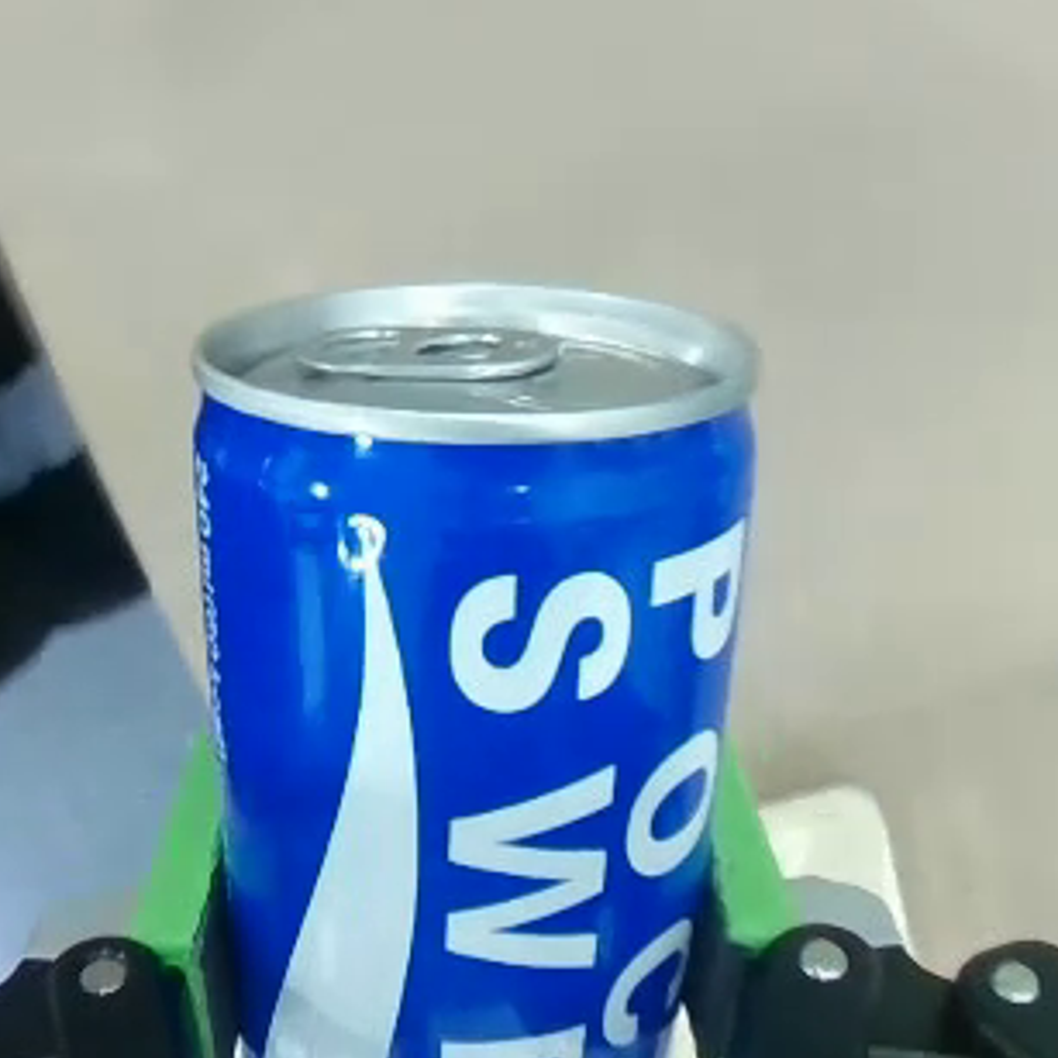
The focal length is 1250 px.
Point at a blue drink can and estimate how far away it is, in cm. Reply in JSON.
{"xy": [477, 491], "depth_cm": 9.1}
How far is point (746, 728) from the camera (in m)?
0.440
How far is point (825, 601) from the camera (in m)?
0.420
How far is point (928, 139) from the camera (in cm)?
37.3
